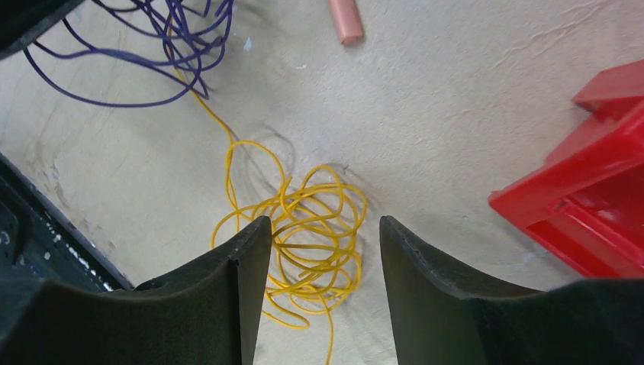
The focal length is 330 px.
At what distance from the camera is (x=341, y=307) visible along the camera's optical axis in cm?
20.5

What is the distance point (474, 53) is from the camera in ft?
0.483

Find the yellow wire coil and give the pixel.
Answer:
(305,247)

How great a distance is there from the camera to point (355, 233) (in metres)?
0.190

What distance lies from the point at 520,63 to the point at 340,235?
0.403 feet

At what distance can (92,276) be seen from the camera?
308 mm

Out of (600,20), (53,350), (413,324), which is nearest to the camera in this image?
(53,350)

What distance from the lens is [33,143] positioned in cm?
30.5

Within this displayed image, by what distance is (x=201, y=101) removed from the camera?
0.216 metres

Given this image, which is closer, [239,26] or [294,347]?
[239,26]

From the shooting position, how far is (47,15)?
0.136 m

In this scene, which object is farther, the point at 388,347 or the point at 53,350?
the point at 388,347

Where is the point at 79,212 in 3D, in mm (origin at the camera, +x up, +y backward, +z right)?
(-27, -299, -218)

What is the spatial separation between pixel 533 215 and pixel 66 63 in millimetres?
330

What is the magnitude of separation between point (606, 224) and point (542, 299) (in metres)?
0.091

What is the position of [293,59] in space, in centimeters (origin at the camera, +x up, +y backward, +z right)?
(6.8, -18.3, -1.6)

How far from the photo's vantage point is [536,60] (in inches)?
5.45

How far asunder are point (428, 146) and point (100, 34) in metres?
0.242
